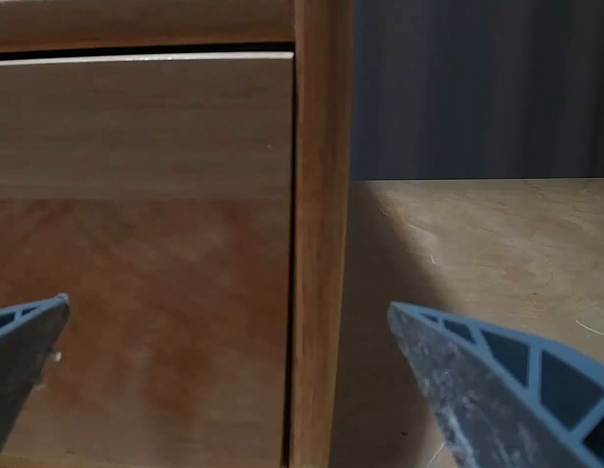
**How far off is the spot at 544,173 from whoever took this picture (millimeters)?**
~1072 mm

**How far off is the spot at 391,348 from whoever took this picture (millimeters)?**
~261 mm

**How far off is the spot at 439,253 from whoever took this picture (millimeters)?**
~365 mm

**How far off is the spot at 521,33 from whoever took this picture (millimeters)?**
~945 mm

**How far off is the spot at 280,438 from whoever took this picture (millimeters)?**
~166 mm

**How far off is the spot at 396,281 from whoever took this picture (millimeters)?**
~325 mm

